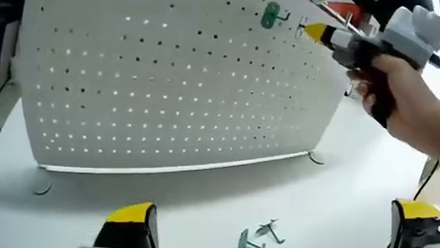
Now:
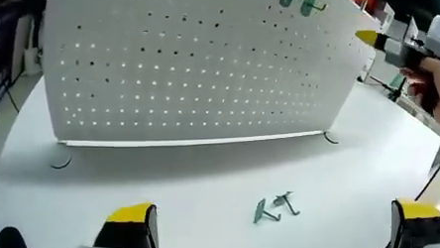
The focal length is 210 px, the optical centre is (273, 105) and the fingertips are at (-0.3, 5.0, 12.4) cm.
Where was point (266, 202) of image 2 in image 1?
[249, 232]
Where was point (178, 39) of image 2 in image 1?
[157, 64]
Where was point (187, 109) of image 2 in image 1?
[166, 136]
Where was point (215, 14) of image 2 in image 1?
[195, 38]
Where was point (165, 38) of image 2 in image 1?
[144, 63]
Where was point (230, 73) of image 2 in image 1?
[209, 100]
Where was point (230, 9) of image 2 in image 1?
[211, 32]
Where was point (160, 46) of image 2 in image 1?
[138, 72]
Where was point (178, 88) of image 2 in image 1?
[157, 116]
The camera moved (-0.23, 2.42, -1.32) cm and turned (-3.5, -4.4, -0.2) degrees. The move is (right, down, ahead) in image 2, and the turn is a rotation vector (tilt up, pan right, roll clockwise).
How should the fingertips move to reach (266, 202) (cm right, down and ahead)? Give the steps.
Same point in image 1: (249, 232)
Lens distortion: too large to triangulate
Depth ≈ 33.1 cm
Right of the camera ≈ -1.2 cm
Down from the camera ≈ 16.5 cm
Offset = (right, down, depth) - fingertips = (-1.2, 16.5, 33.1) - (-0.3, 5.0, 12.4) = (-0.9, 11.5, 20.7) cm
Between the fingers? no
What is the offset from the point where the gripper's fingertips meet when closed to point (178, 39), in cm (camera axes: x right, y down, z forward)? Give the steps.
Same point in image 1: (157, 64)
Lens distortion: too large to triangulate
Depth ≈ 27.0 cm
Right of the camera ≈ -13.7 cm
Down from the camera ≈ -9.5 cm
Offset = (right, down, depth) - fingertips = (-13.7, -9.5, 27.0) - (-0.3, 5.0, 12.4) = (-13.4, -14.5, 14.6) cm
Between the fingers? no
